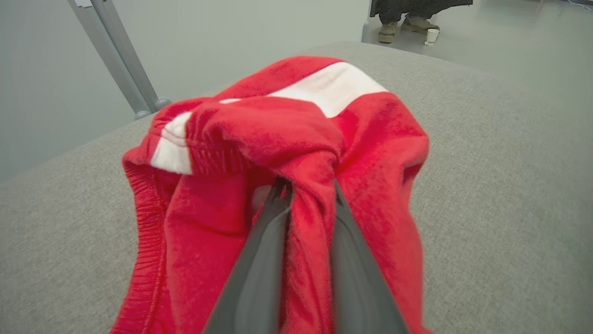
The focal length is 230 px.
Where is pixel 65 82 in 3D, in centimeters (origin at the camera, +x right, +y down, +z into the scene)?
(-44.0, -14.9, 41.0)

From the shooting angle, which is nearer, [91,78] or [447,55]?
[91,78]

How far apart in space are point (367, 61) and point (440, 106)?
168 mm

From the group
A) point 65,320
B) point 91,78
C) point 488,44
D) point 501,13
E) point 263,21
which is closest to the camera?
point 65,320

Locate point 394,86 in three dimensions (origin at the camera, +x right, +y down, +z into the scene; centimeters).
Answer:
(13.9, -10.4, 31.5)

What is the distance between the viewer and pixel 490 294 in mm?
133

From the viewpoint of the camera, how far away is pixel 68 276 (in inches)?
5.35

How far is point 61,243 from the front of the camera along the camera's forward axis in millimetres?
153

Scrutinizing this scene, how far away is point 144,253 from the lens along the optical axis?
0.136 metres

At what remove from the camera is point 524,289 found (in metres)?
0.136

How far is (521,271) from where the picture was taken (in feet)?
0.470

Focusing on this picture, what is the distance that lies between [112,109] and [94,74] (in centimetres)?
7.7

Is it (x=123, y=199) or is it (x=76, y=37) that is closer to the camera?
(x=123, y=199)

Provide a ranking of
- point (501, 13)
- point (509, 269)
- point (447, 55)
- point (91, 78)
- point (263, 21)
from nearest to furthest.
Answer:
point (509, 269) → point (91, 78) → point (263, 21) → point (447, 55) → point (501, 13)

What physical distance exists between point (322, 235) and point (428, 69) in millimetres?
397

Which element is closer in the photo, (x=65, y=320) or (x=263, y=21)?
(x=65, y=320)

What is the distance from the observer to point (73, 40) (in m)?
0.393

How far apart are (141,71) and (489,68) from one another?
167.8 cm

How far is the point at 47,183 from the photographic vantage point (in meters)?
0.203

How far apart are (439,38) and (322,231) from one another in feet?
6.697

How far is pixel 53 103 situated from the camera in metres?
0.409

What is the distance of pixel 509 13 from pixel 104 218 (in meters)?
3.308

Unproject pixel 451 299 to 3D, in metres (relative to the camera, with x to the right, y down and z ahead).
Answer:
(0.093, 0.083, 0.130)
